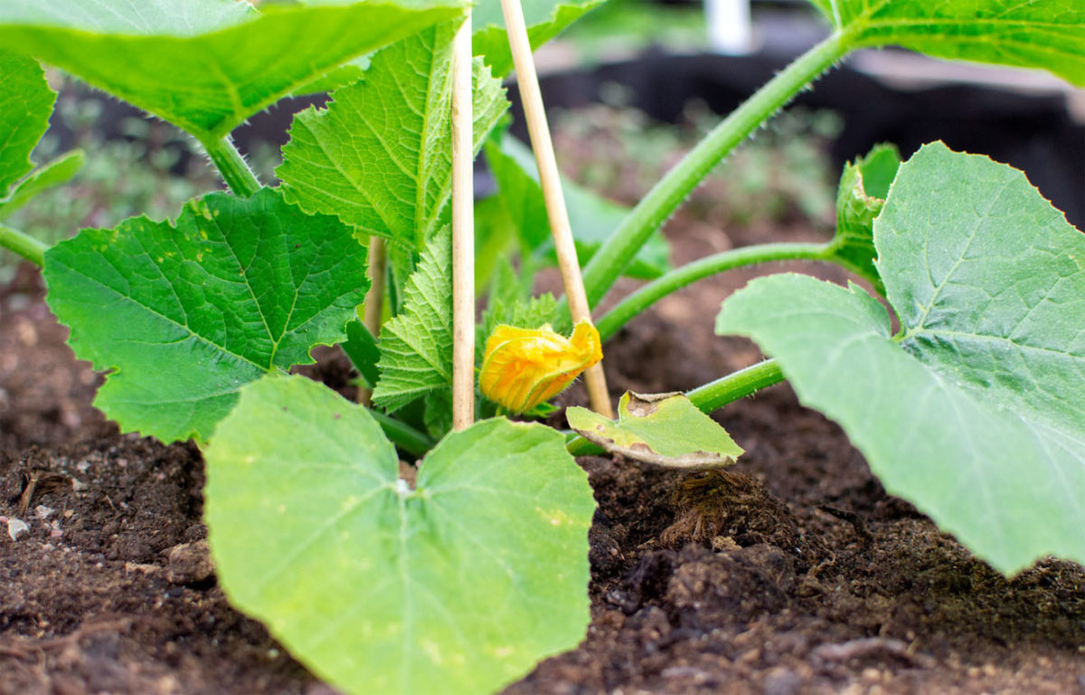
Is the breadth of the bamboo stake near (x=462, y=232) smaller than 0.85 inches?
Yes
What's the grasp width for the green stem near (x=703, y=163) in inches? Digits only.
0.6
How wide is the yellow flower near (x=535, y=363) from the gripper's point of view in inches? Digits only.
1.4
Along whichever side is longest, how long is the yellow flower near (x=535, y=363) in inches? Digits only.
2.4
